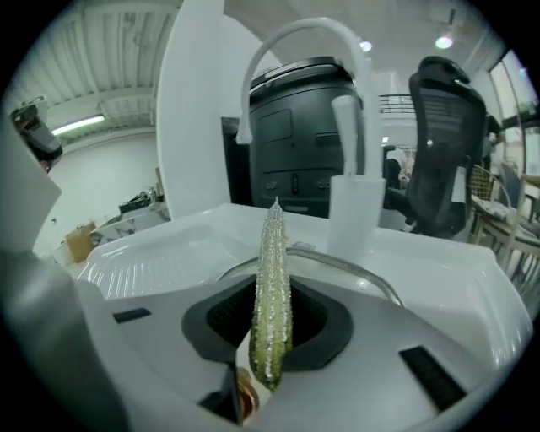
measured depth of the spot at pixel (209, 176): 47 centimeters.
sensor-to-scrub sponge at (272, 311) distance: 6 centimeters.
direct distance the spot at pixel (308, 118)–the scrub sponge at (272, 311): 57 centimeters.
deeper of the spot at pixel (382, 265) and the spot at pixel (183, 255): The spot at pixel (183, 255).
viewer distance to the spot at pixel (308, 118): 41 centimeters.
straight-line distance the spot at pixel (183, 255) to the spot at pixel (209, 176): 31 centimeters.
